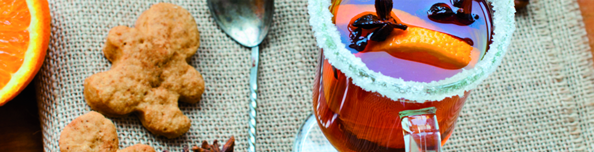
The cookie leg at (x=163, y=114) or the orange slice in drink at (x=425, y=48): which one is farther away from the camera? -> cookie leg
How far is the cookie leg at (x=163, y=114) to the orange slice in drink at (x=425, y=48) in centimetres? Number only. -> 14.5
